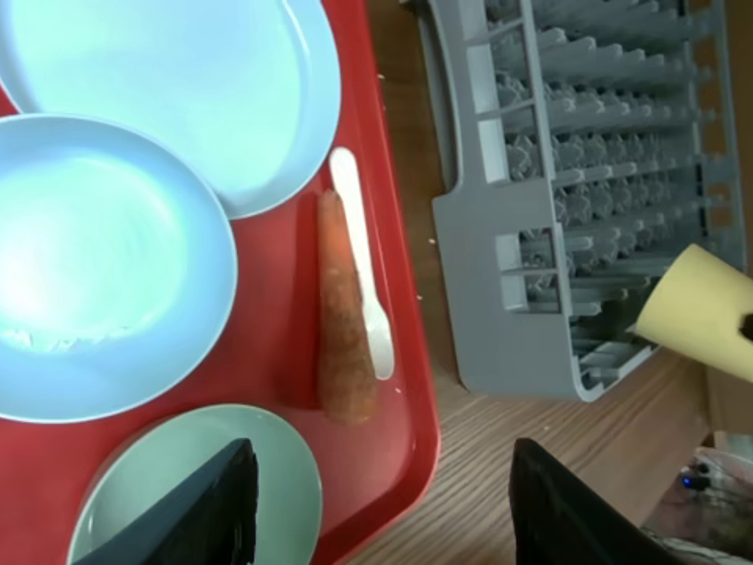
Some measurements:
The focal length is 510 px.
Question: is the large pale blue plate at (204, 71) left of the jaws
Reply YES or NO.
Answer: YES

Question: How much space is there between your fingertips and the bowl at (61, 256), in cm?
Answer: 20.2 cm, roughly.

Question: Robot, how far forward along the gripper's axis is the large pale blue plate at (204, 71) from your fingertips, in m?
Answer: 0.232 m in the pointing direction.

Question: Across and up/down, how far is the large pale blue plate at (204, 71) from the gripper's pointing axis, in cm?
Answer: Go 10.1 cm left and 5.5 cm up.

